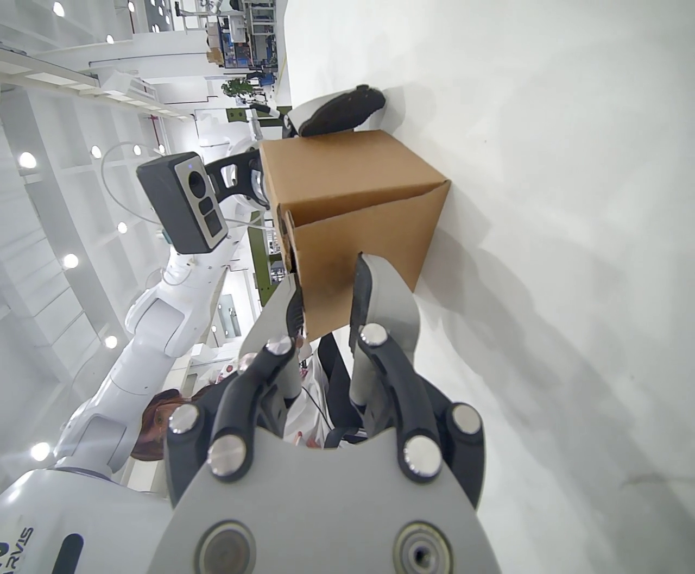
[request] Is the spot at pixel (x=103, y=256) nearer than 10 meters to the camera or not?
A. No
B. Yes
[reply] B
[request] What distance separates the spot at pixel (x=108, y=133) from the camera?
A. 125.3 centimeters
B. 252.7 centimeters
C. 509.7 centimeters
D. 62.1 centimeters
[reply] C
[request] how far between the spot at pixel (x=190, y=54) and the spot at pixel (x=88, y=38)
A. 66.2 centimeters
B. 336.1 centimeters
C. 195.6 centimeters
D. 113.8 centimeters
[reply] C
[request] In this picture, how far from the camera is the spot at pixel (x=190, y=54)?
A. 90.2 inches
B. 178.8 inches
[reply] B
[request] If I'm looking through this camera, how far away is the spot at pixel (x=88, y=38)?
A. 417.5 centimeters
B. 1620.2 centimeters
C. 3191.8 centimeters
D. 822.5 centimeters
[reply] A
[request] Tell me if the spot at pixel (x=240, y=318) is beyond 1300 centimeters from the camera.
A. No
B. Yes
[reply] A
